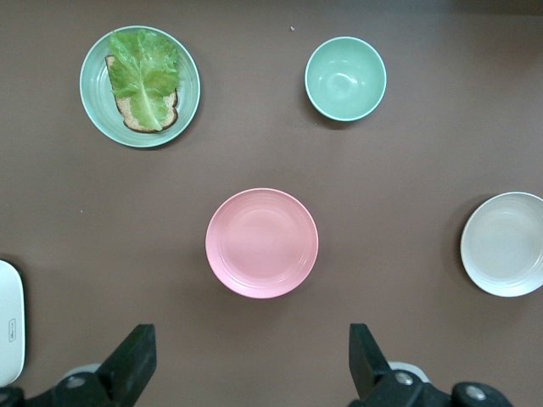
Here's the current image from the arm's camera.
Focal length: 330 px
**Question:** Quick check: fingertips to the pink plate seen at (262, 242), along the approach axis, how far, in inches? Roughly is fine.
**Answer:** 17

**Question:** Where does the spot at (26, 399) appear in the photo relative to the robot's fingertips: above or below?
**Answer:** below

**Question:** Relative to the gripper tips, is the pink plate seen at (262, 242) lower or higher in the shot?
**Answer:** higher

